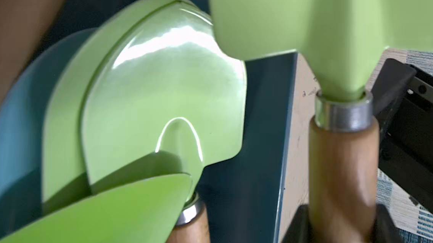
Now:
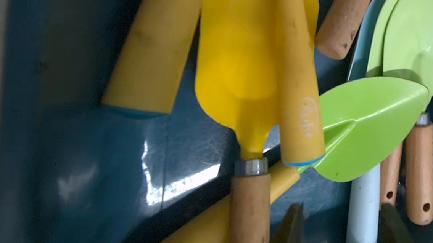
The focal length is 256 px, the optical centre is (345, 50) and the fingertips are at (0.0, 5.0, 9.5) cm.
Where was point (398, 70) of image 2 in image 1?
[129, 166]
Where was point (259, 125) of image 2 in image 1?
out of view
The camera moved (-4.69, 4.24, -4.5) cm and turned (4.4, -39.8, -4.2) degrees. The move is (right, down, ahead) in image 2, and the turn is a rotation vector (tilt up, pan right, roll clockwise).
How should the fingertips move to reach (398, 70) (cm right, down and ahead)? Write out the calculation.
Match in image 1: (129, 166)
Lens distortion: small
Corrected for the turn = (129, 166) rotated by (-4.4, 39.8, 4.2) degrees = (335, 152)
Shift in y = 152 − 70 = 82 px
Pixels from centre = 152 − 50 = 102 px
Depth = (focal length × move down − pixels from centre × move ahead) / shift = (256 × 4.24 − 102 × (-4.5)) / 82 = (1085.44 − (-459)) / 82 = 1544.44 / 82 = 18.8 cm
Right of the camera = (x − centre x) × depth / focal length = (398 − 345) × 18.8 / 256 = 3.9 cm
Down from the camera = (y − centre y) × depth / focal length = (70 − 50) × 18.8 / 256 = 1.5 cm
From the fingertips = (right, down, depth) − fingertips = (3.9, 1.5, 18.8) − (0.0, 5.0, 9.5) = (3.9, -3.5, 9.3) cm
Would the fingertips close on that exact spot? no
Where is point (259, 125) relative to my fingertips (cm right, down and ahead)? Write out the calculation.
Match in image 1: out of view, so can't triangulate
Depth ≈ 15.1 cm
Right of the camera ≈ -5.1 cm
Down from the camera ≈ 4.2 cm
From the fingertips = (right, down, depth) − fingertips = (-5.1, 4.2, 15.1) − (0.0, 5.0, 9.5) = (-5.1, -0.8, 5.6) cm
Would the fingertips close on that exact spot? no
